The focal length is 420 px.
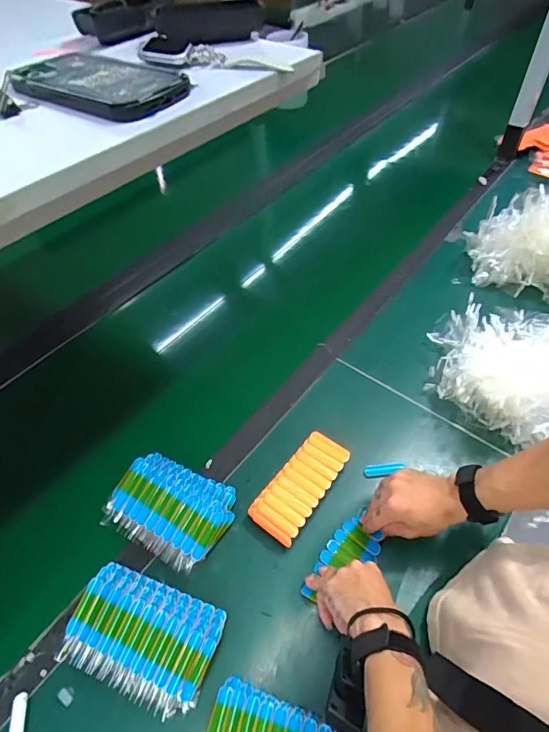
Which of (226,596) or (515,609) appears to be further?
(226,596)

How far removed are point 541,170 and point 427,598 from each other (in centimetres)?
130.1

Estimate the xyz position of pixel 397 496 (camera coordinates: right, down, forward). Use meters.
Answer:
(0.146, 0.155, 0.499)

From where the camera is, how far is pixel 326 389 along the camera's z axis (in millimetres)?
726

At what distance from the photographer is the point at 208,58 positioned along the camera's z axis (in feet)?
1.273

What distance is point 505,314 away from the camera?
0.698 metres

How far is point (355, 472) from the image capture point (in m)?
0.633

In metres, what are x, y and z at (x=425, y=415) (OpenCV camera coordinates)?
(0.250, 0.082, 0.692)

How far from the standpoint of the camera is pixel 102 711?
47.0cm

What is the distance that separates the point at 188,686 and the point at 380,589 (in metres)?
0.236

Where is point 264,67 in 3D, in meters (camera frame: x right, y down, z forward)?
(-0.009, -0.270, 0.380)

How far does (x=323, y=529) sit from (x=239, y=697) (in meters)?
0.214

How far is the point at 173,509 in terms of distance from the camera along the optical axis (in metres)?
0.575

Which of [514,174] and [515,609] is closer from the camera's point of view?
[515,609]

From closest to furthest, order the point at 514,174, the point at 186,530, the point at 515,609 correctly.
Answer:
1. the point at 515,609
2. the point at 186,530
3. the point at 514,174

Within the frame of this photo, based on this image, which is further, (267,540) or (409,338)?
(409,338)

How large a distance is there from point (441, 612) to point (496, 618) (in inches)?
4.01

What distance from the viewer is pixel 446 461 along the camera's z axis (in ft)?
2.083

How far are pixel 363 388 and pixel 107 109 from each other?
551mm

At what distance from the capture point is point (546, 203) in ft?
2.677

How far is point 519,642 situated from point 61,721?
0.486m

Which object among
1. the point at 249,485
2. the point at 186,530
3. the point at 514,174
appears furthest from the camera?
the point at 514,174

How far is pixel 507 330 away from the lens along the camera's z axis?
69.2 cm
